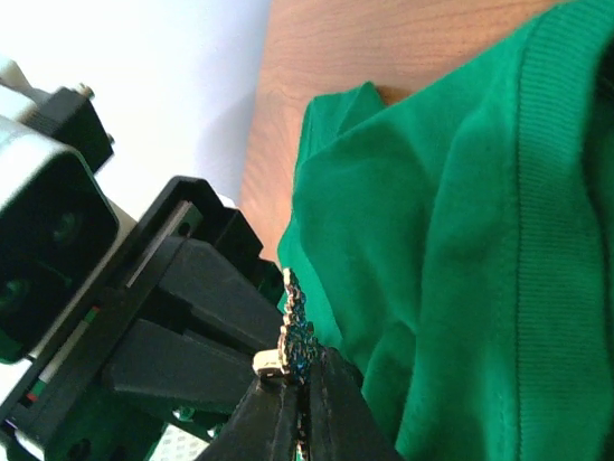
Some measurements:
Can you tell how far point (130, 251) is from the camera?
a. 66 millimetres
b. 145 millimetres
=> b. 145 millimetres
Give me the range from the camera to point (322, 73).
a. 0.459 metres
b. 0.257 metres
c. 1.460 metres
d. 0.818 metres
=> b. 0.257 metres
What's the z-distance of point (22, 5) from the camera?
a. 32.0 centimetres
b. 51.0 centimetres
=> b. 51.0 centimetres
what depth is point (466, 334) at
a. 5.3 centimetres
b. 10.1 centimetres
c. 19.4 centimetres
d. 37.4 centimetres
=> b. 10.1 centimetres
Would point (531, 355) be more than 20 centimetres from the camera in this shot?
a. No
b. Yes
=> a. No
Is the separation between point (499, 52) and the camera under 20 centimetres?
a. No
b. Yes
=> b. Yes
